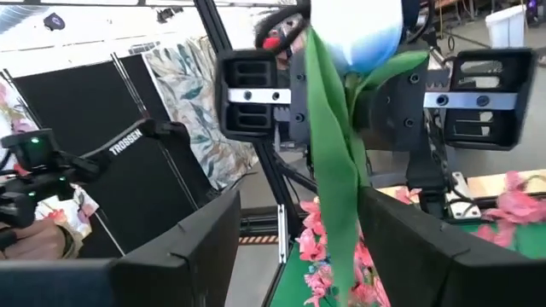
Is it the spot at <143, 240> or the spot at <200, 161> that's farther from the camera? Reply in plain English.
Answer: The more distant is the spot at <200, 161>.
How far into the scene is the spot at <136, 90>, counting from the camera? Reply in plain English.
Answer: Close to 234 cm.
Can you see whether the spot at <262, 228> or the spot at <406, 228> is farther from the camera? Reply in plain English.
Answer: The spot at <262, 228>.
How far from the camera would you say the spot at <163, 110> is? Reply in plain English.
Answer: Roughly 257 cm.
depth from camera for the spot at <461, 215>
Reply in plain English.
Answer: I'd estimate 61 cm.
